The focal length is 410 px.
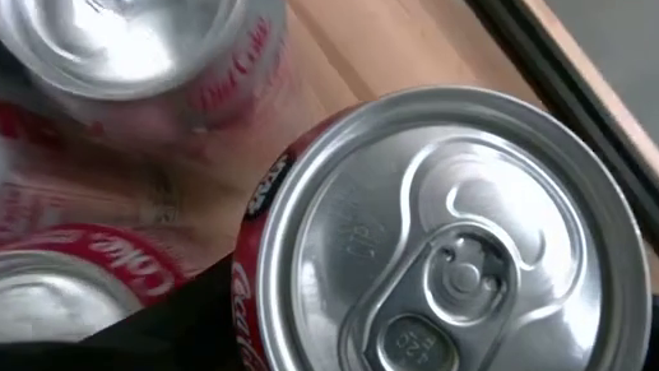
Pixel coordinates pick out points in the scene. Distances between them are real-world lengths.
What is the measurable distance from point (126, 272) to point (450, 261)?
0.071 meters

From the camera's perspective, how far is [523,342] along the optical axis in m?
0.062

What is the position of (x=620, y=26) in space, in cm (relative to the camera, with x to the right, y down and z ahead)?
(83.5, -45.9, 110.7)

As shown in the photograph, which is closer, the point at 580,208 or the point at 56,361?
the point at 56,361

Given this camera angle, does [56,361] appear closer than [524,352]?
Yes

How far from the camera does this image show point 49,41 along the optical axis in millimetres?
91

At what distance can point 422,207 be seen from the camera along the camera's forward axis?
0.067 metres

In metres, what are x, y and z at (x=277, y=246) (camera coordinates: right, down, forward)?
(-0.008, 0.010, 0.066)

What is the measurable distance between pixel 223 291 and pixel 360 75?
0.206 meters

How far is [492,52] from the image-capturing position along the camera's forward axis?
0.844ft

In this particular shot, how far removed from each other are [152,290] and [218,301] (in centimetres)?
2.7

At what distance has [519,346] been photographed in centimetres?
6.2

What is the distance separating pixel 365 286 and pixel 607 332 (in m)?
0.043

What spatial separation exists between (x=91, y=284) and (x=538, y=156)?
0.304ft

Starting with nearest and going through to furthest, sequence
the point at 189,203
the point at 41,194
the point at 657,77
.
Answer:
the point at 41,194 → the point at 189,203 → the point at 657,77

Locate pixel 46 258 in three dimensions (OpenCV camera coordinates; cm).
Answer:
(-5.9, 1.5, 9.1)

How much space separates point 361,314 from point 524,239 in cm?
2.9

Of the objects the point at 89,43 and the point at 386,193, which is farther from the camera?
the point at 89,43

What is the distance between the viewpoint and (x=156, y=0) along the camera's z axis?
0.090 metres

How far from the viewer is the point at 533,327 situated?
0.205ft

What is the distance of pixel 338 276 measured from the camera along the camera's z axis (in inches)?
2.59

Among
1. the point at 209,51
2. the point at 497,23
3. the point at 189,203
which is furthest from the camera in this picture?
the point at 497,23

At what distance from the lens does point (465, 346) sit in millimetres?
62
